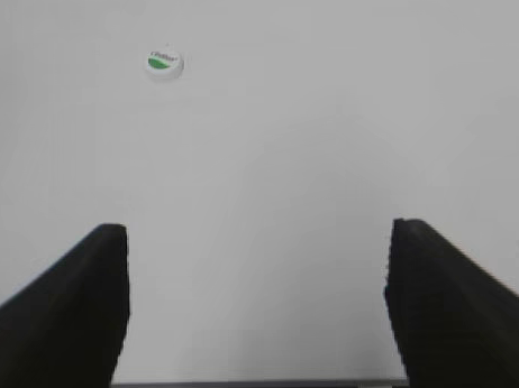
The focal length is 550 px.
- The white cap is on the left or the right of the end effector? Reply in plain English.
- In this image, the white cap sits on the gripper's left.
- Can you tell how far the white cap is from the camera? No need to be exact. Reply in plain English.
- Measured from the camera, the white cap is 45 cm away.
